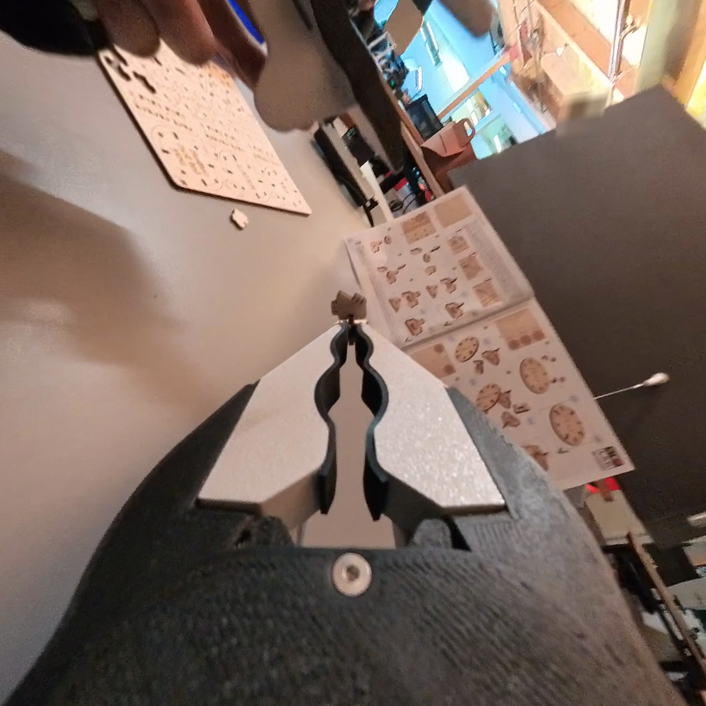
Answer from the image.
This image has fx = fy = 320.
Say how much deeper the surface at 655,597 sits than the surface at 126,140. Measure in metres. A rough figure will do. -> 2.67
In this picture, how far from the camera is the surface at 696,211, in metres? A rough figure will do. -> 0.35
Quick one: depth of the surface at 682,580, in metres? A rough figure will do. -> 3.04
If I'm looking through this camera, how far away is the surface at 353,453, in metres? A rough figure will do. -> 0.25
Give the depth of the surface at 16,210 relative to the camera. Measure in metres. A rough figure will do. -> 0.14
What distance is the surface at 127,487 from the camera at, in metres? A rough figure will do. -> 0.13
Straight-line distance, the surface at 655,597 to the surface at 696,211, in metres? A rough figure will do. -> 4.17
